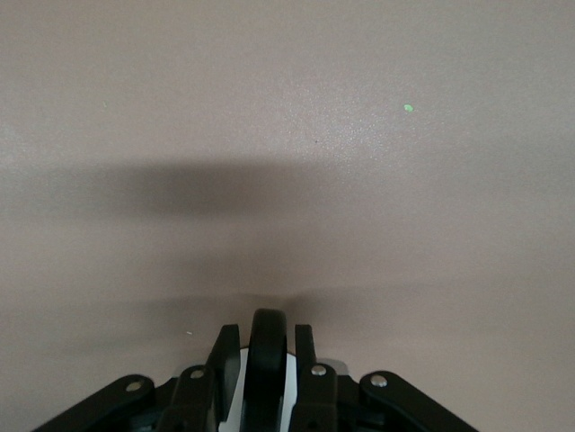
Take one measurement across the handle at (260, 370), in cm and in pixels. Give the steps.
True size ≈ 1.6 cm
Endpoints: (246, 369), (285, 373)
Apparent size = √((285 − 246)² + (373 − 369)²) = 39 px
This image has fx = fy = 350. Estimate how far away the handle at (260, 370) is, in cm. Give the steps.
Depth = focal length × true size ÷ apparent size = 350 × 1.6 ÷ 39 = 14.4 cm
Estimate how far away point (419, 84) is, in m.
0.180
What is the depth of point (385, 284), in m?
0.197
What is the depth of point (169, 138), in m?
0.181
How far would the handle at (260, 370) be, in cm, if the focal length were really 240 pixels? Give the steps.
Depth = focal length × true size ÷ apparent size = 240 × 1.6 ÷ 39 = 9.8 cm
